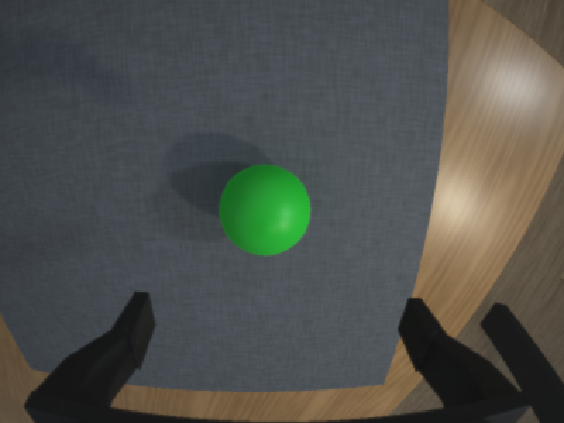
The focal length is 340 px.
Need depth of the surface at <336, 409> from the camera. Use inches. About 13.5 in from the camera.
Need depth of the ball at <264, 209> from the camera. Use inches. About 7.1 in from the camera.
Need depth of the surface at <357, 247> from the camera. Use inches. About 10.1 in from the camera.
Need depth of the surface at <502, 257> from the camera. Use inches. About 10.6 in from the camera.
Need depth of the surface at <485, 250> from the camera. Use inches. About 10.4 in from the camera.
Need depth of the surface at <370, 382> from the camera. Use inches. About 12.8 in from the camera.
